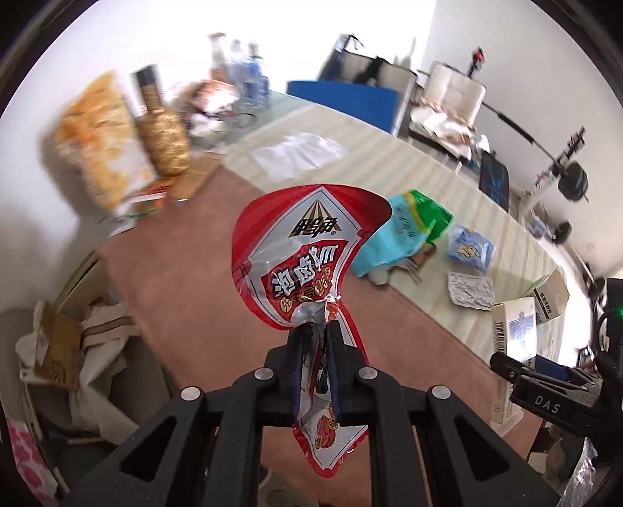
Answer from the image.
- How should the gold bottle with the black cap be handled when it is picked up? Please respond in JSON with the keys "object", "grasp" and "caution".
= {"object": "gold bottle with black cap", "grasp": "Hold it firmly around the body and keep it upright.", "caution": "Avoid lifting it by the cap and avoid knocking over the neighbouring items."}
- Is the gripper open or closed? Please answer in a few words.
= Closed around a packet
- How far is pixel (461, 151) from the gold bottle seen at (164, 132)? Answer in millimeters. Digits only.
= 1475
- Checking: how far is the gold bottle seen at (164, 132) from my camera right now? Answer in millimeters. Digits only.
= 359
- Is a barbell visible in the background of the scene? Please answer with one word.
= Yes
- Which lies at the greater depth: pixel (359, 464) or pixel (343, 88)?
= pixel (343, 88)
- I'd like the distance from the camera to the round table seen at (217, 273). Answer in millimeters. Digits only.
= 359
